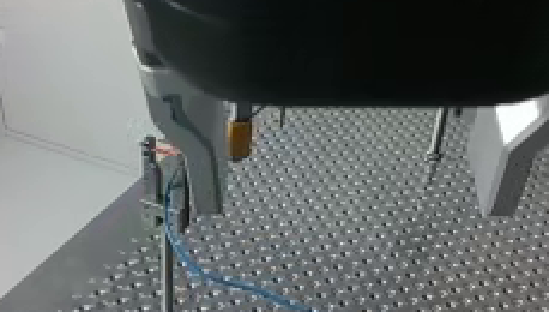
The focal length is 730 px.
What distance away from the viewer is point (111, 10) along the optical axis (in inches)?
65.68

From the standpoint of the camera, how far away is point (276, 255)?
25.25 inches

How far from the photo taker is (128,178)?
1.90m

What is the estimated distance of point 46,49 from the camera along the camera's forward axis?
1.81 metres

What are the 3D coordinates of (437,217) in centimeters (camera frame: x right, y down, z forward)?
(15.8, 5.9, 70.2)

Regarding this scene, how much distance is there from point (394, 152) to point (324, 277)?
0.747 ft

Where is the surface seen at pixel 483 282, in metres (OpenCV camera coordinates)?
(0.181, 0.109, 0.628)

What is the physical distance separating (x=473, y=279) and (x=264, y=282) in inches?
7.15

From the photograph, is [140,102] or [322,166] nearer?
[322,166]

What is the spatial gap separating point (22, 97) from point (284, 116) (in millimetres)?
1268

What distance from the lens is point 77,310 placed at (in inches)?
22.54

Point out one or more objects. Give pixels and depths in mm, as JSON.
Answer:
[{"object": "post", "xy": [166, 270], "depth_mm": 524}]

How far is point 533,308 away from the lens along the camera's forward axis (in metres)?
0.60

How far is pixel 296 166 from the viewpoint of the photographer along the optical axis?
76.4cm

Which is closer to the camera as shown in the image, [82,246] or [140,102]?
[82,246]

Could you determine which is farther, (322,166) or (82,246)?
(322,166)

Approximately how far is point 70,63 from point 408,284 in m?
1.37

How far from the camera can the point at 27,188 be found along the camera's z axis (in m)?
1.84
